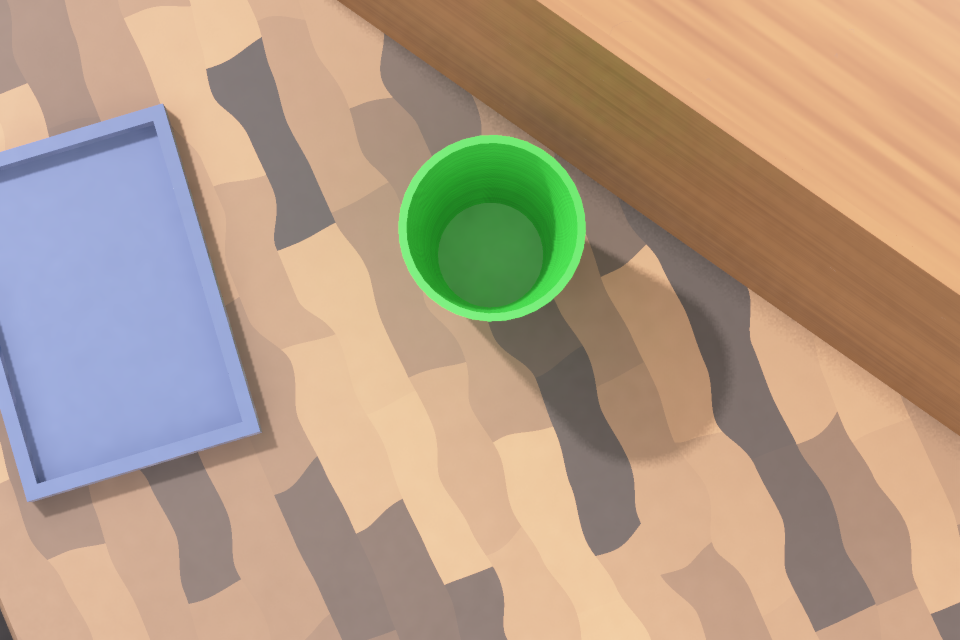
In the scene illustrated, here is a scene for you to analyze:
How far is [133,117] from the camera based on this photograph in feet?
3.69

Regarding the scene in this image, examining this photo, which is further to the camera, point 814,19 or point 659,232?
point 659,232

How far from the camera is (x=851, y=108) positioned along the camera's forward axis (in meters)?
0.86

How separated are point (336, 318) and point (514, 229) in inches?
3.19

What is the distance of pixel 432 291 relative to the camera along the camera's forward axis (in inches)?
40.53

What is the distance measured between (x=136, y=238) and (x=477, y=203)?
140 mm

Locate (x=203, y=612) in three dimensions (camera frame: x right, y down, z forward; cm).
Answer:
(-11.2, 11.8, 112.2)

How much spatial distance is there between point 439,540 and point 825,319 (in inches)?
7.15

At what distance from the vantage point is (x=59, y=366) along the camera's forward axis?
1.13 meters

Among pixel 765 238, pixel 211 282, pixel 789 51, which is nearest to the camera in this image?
pixel 789 51

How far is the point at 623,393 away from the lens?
1.13 metres

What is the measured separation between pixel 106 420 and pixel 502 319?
0.19m

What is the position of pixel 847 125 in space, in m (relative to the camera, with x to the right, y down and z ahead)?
(0.114, -0.060, 0.861)

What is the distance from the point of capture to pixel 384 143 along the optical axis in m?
1.14

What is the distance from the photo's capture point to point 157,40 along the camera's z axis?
3.742 ft

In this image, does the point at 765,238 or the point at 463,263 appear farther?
the point at 463,263

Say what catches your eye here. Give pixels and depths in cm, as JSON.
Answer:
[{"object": "tray", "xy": [110, 309], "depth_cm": 112.9}]

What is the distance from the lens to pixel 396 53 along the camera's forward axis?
1140 mm
